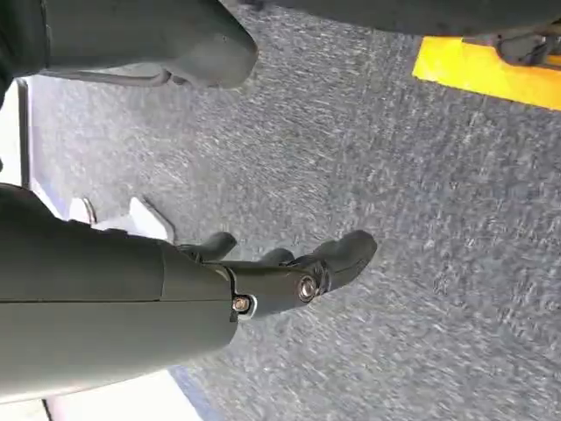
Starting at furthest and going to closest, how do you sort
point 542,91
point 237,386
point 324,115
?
point 237,386, point 324,115, point 542,91

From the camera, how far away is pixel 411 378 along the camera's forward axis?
2.707 ft

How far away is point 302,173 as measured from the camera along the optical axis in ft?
3.126

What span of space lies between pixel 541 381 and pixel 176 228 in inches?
43.86

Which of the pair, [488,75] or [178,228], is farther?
[178,228]

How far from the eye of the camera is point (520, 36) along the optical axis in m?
0.606

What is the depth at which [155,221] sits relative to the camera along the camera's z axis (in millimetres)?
1405

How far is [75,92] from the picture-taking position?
1824mm

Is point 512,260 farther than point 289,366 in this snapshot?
No

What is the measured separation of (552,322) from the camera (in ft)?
2.098

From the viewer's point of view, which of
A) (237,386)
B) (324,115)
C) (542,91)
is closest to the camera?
(542,91)

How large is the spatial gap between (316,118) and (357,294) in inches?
16.74

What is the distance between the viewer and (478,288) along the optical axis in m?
0.711

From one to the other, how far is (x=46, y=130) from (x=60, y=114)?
0.264 meters

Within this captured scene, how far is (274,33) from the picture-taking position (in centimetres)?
95.9

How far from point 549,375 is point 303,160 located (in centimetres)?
64.3

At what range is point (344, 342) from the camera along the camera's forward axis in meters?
0.931

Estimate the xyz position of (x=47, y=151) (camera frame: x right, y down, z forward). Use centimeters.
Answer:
(-136.8, -34.8, 218.4)

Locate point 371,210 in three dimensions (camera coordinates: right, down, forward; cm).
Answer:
(19.9, 0.1, 84.0)

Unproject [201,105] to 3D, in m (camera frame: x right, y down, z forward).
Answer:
(-0.251, -0.330, 1.191)

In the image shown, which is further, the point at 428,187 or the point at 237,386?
the point at 237,386

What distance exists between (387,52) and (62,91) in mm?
1802

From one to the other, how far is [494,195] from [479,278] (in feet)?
0.516
